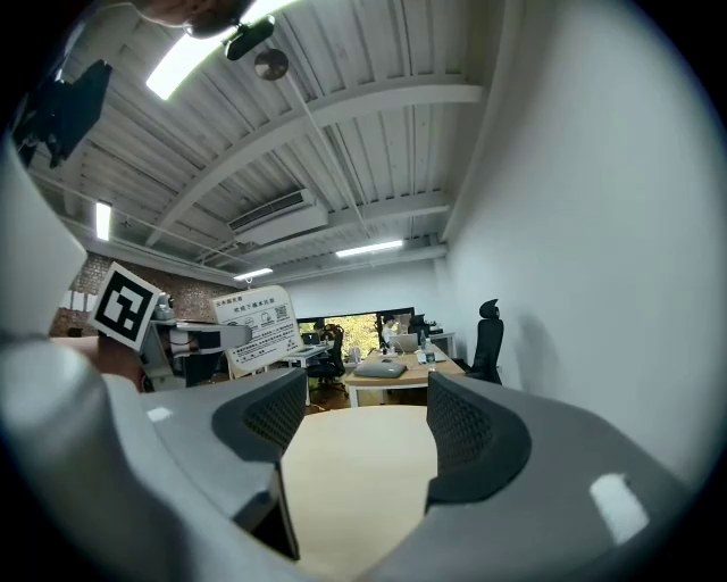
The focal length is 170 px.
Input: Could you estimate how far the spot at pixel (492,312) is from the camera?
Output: 1.31 m
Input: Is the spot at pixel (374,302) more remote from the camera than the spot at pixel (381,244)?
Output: yep
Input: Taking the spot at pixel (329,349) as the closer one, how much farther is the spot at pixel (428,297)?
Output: 0.91 m
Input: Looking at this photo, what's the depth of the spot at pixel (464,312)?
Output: 2.71 m
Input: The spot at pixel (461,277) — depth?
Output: 2.62 m
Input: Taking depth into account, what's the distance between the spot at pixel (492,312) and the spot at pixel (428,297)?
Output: 2.52 m
